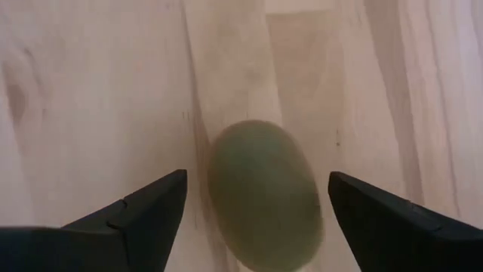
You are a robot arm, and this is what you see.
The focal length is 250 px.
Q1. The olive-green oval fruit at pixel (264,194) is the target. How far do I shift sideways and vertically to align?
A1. right by 3 millimetres; down by 18 millimetres

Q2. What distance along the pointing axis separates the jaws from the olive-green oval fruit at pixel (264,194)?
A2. 15 millimetres

